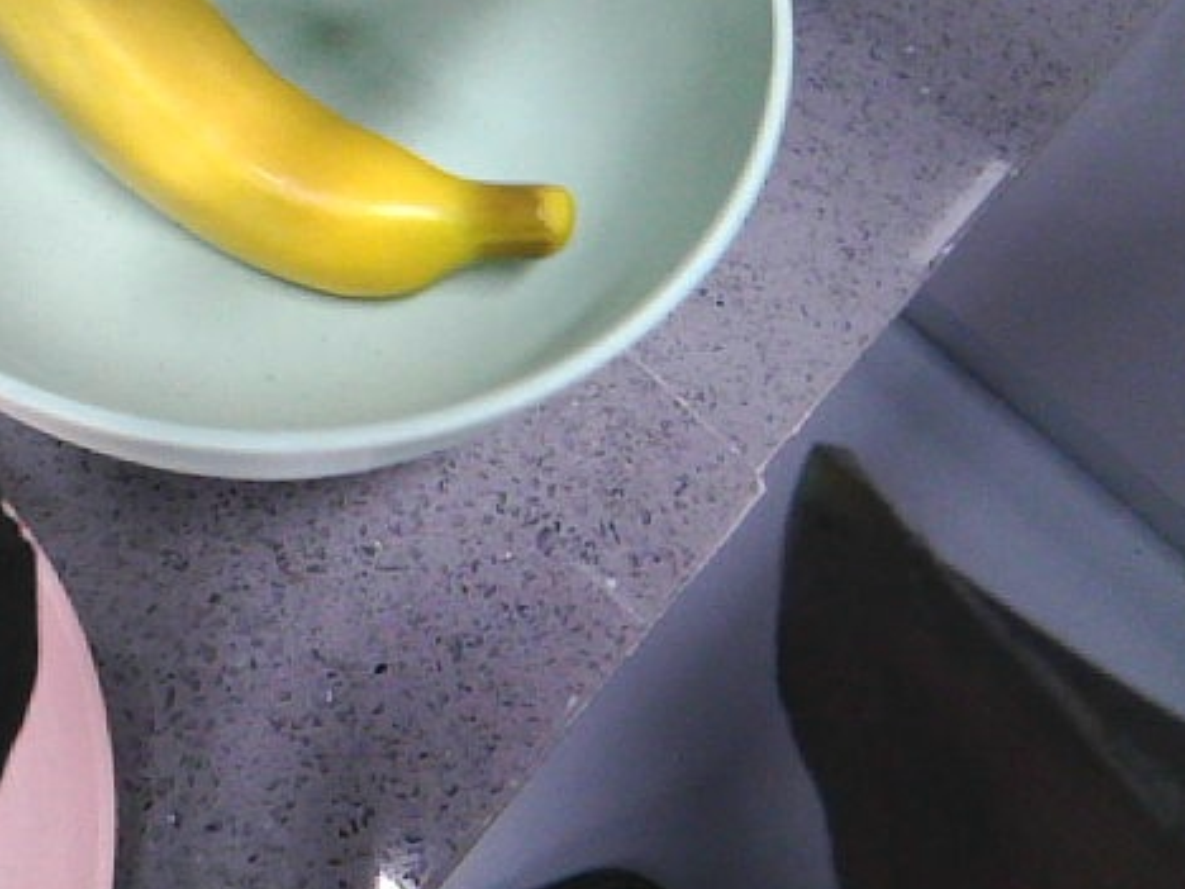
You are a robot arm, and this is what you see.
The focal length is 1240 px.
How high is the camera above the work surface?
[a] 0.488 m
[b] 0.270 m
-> [b]
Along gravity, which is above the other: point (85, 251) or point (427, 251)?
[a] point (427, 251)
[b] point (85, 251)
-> [a]
